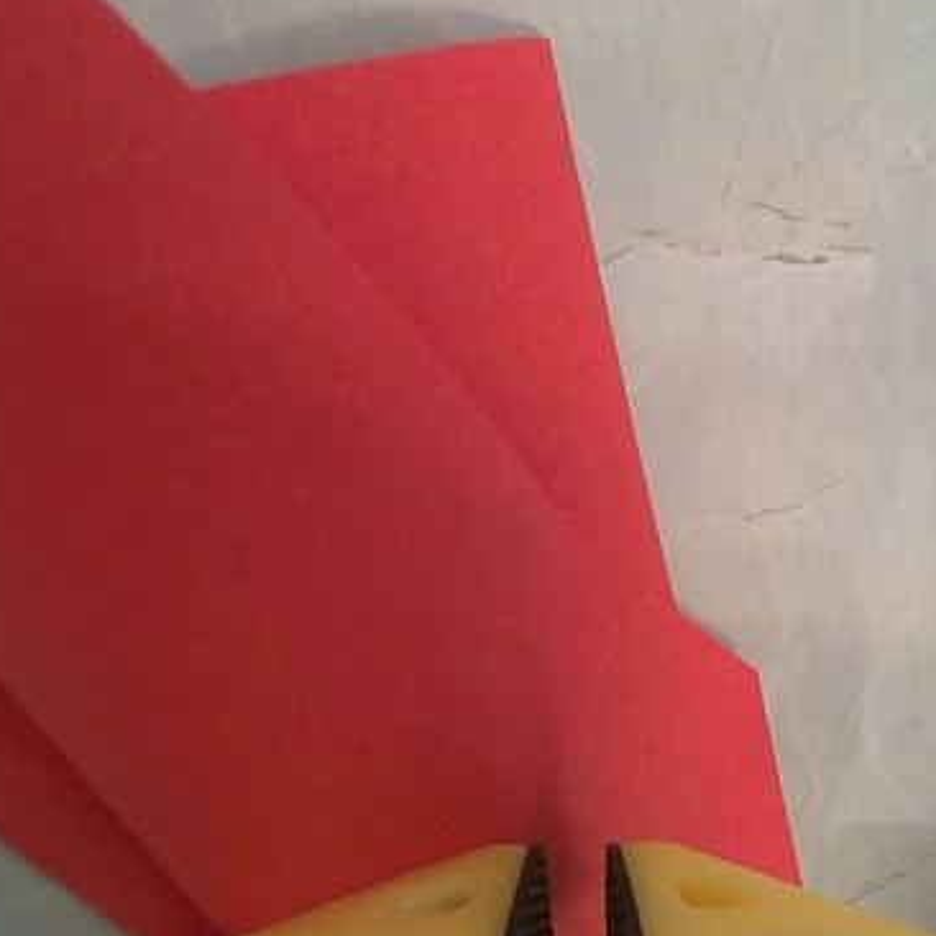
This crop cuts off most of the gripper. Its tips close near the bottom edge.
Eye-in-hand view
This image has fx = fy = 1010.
Fingers up or down in cam image for the red paper at (200,497)	Up.
the red paper at (200,497) L/R of the jaws	Left.
